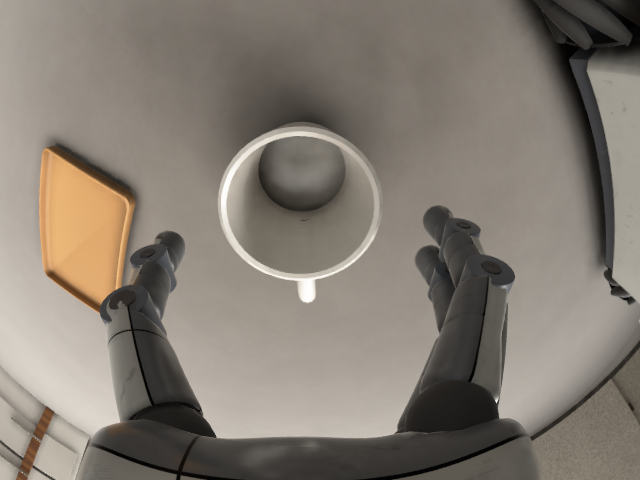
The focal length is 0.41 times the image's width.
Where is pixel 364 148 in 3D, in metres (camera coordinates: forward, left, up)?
(0.187, -0.033, 0.068)

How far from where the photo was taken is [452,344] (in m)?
0.049

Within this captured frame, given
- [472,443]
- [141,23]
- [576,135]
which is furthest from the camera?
[576,135]

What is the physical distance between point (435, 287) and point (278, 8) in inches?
7.91

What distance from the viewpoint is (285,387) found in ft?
1.089

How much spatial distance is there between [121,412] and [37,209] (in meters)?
0.333

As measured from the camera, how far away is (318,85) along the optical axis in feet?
0.536

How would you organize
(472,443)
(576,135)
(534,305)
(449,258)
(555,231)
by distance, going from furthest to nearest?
(534,305)
(555,231)
(576,135)
(449,258)
(472,443)

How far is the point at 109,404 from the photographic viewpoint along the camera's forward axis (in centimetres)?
40.8

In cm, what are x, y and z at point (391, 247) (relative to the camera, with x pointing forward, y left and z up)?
(22.9, -6.4, -0.7)

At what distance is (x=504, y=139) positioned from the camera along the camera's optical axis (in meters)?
0.183

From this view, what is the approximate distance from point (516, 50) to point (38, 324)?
794 mm

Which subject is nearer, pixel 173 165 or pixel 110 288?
pixel 173 165

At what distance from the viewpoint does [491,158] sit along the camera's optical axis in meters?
0.192

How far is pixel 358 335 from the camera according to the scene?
0.283 meters

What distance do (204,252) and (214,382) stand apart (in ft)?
0.746

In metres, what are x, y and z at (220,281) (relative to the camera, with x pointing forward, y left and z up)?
(0.238, 0.095, -0.040)

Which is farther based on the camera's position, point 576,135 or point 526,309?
point 526,309

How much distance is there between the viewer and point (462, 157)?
192mm

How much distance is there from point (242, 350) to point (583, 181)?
0.472 metres

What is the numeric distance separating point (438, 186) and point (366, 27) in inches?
5.47

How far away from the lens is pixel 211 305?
25.2 centimetres

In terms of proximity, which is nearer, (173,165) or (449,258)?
(449,258)
